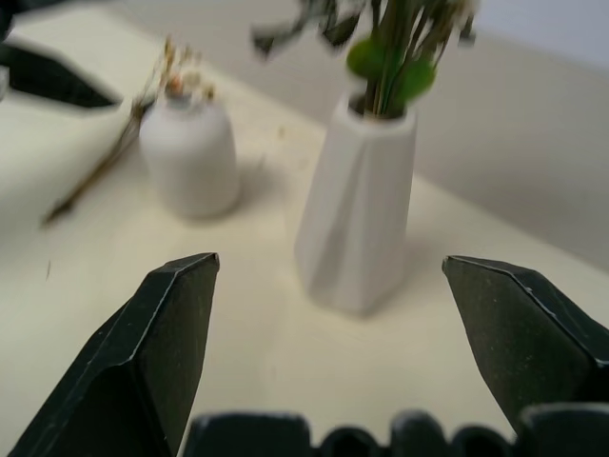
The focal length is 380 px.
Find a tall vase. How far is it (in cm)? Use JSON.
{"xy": [352, 232], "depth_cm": 22.0}
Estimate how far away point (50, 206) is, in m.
0.33
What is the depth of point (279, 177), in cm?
36.9
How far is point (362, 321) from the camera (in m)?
0.27
